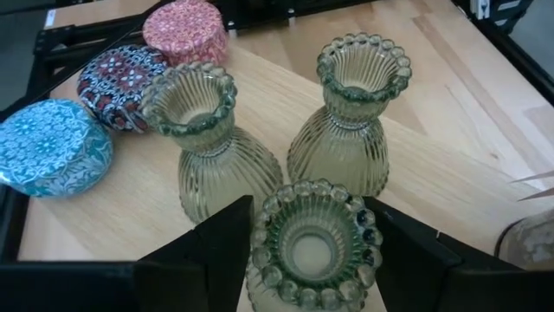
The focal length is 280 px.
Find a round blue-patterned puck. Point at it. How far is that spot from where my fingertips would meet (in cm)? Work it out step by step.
Where the fingertips would meet: pixel (305, 208), depth ≈ 11.0 cm
Round blue-patterned puck: pixel (56, 148), depth ≈ 16.5 cm
Ahead = object depth - fingertip depth = 16.5 - 11.0 = 5.5 cm
Right of the fingertips ≈ -14.3 cm
Down from the fingertips ≈ -2.5 cm
Distance = √(ahead² + right² + down²) = √(5.5² + (-14.3)² + (-2.5)²) = 15.5 cm
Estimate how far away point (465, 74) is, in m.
0.422
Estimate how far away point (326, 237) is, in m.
0.090
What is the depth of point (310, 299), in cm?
7.5
